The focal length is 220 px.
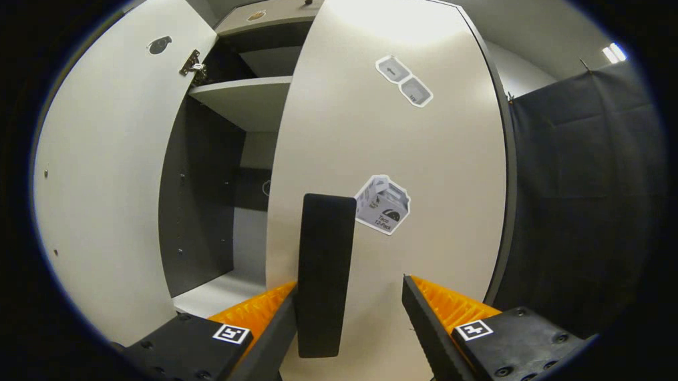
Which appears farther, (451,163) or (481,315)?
(451,163)

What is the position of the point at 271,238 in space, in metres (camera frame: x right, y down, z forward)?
(-0.057, 0.046, 0.170)

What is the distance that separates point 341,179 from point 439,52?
8.77 inches

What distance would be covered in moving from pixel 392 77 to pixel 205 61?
1.141ft

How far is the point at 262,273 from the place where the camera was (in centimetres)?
48.5

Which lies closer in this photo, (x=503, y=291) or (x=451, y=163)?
(x=451, y=163)

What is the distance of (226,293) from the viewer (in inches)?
14.06

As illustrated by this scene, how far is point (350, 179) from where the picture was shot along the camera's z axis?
177mm

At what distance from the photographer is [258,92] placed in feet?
0.966

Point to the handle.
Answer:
(322, 273)

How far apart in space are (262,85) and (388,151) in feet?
0.764

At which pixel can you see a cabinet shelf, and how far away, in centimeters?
(241, 101), 32.6 centimeters

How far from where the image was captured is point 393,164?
0.592ft

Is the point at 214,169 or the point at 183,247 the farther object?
the point at 214,169

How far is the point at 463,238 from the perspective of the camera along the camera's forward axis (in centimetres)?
18.2

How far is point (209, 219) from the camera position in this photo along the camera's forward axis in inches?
15.92

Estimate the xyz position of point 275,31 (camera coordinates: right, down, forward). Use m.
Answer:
(-0.125, -0.337, 0.278)

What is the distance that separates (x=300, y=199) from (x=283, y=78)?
22.3cm

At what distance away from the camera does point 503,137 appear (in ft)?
0.623
